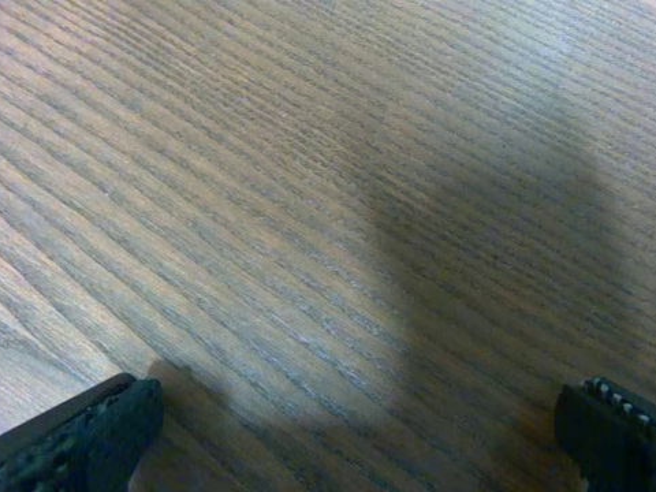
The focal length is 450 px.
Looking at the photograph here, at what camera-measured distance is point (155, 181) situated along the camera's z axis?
4.79 inches

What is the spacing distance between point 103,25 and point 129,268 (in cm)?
8.1

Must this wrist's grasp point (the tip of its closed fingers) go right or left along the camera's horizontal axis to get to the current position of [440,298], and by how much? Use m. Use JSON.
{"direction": "right", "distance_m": 0.021}

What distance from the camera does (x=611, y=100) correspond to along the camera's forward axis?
12.5cm

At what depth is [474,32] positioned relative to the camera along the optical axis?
13.6 centimetres

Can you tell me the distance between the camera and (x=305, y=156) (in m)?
0.122

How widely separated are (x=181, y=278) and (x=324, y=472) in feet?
0.185

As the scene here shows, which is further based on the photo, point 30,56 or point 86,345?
point 30,56

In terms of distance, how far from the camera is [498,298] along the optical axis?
0.106m

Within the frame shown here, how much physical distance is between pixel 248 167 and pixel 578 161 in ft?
0.300

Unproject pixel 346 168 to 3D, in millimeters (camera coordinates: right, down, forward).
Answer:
(5, -21, 121)

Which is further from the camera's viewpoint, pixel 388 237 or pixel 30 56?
pixel 30 56

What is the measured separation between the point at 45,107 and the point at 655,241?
17.2cm

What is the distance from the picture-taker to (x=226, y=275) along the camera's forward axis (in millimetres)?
112

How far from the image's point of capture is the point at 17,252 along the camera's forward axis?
0.116 m

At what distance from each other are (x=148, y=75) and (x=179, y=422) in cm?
9.7

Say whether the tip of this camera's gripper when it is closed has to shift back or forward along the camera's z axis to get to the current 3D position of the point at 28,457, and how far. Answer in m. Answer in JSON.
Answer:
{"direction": "back", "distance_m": 0.031}

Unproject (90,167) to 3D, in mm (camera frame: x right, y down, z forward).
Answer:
(-63, -21, 124)

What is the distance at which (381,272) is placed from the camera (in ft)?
0.361

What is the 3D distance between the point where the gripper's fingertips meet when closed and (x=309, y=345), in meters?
0.018

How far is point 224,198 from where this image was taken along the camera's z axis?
0.119 metres

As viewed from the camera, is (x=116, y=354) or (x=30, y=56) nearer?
(x=116, y=354)

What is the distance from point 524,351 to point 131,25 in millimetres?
147

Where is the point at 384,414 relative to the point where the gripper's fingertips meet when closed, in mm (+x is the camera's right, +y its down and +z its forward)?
(6, 4, 4)

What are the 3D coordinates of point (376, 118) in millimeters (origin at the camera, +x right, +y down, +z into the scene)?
(14, -36, 126)
